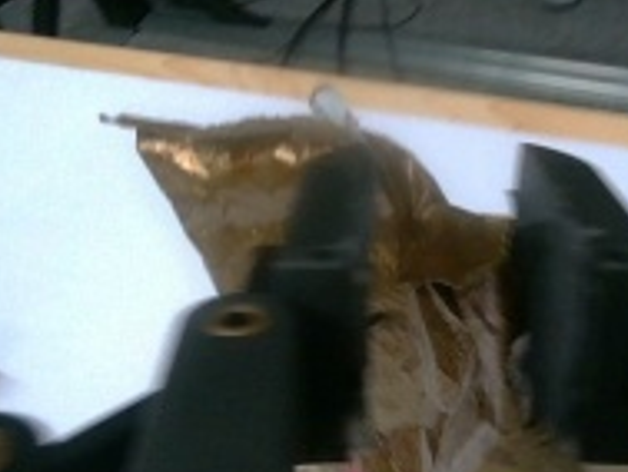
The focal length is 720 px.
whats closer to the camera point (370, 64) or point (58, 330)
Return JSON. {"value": "point (58, 330)"}
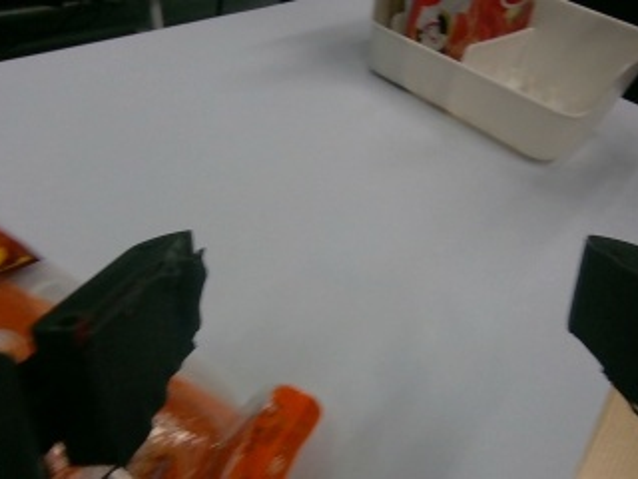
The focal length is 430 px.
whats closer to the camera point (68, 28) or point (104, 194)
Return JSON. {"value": "point (104, 194)"}
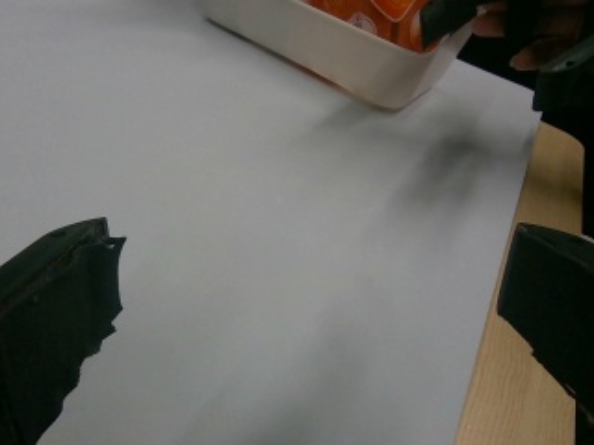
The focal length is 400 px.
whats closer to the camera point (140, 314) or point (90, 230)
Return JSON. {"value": "point (90, 230)"}
